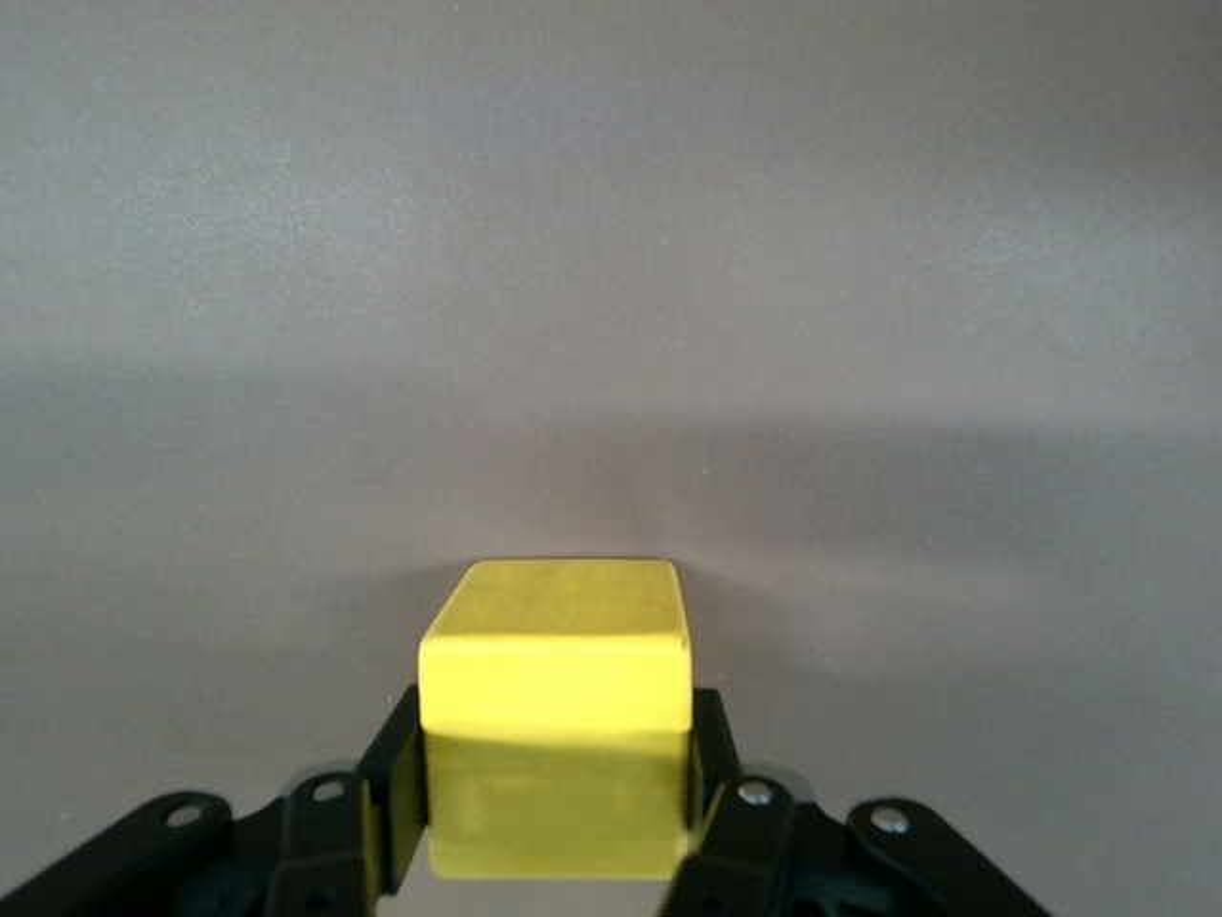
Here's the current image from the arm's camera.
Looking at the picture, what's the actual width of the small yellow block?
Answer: The small yellow block measures 49 mm across.
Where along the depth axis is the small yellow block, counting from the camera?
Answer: Seen from the camera, the small yellow block lies at a depth of 134 mm.
